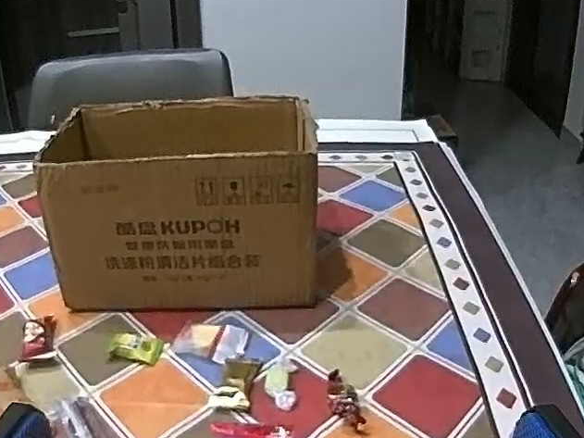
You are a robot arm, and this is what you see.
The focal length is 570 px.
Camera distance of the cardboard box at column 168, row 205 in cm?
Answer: 44.7
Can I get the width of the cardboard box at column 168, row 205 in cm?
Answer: 22.6
